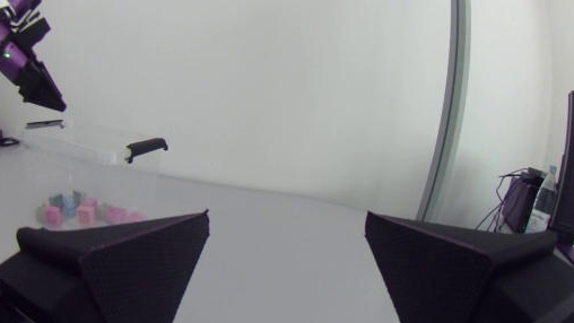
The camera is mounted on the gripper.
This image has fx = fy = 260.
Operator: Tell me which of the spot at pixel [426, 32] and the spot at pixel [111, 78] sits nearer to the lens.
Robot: the spot at pixel [111, 78]
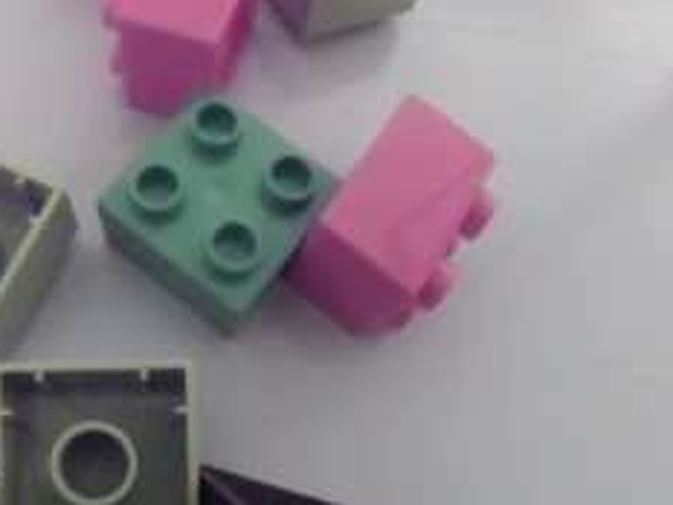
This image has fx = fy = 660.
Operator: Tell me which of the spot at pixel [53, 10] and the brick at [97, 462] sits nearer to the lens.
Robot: the brick at [97, 462]
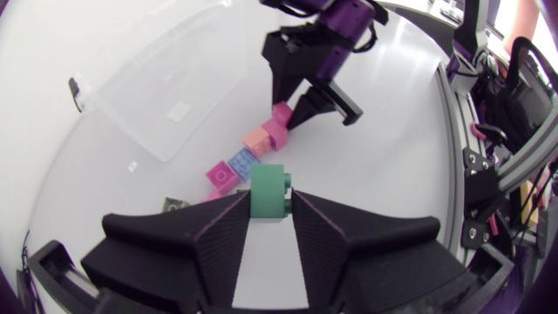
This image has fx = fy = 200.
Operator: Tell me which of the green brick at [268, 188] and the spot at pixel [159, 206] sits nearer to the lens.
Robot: the green brick at [268, 188]
